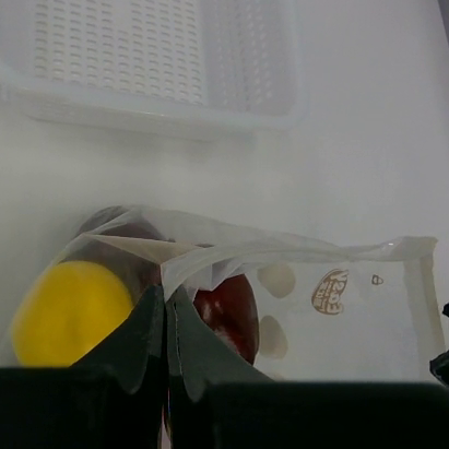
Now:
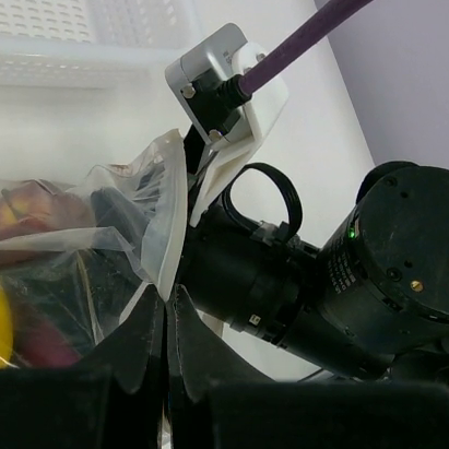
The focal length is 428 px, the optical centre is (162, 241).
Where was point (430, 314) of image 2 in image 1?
moved
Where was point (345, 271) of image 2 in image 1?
moved
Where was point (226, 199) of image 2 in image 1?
moved
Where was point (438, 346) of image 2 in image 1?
out of view
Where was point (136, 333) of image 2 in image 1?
on the gripper
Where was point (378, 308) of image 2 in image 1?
moved
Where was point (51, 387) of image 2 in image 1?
on the gripper
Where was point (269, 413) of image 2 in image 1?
on the gripper
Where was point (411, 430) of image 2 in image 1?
on the gripper
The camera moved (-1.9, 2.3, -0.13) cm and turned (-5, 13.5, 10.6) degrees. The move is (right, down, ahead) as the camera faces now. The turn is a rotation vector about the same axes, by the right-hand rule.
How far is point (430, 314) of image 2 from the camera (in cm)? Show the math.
In image 1: it moved, so can't triangulate
Depth ≈ 13.3 cm
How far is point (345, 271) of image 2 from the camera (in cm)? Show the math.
In image 1: it moved, so can't triangulate
Depth ≈ 15.4 cm
